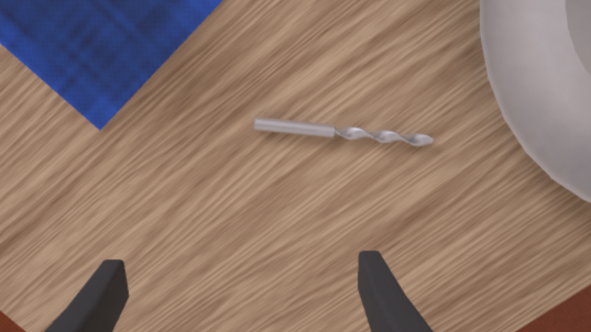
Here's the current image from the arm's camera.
Q1. How big is the depth gap between the point at (352, 288) and the point at (499, 92)? Tell me briefly.
A1. Around 2.1 inches deeper.

Q2. Work out how far the point at (0, 145) is from the camera's viewpoint. Tell me briefly.
A2. About 7.9 inches.

Q3. Work out how far the point at (473, 35) is from the camera's viewpoint. Tell me briefly.
A3. 7.7 inches or so.

Q4. Identify the one closer to the camera: the point at (562, 294) or the point at (7, 126). Tell me briefly.
A4. The nearer one is the point at (7, 126).

Q5. please estimate depth for the point at (480, 79)
Tell me briefly.
A5. Roughly 8.0 inches from the viewpoint.

